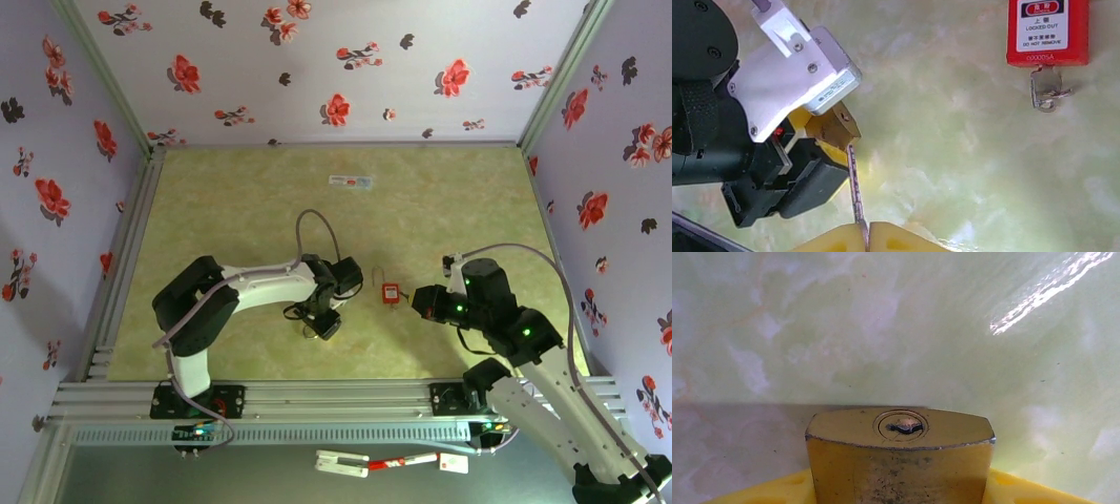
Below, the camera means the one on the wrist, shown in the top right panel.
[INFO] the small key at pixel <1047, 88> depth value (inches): 9.2
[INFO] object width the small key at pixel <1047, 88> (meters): 0.021
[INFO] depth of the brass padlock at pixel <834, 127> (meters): 0.305
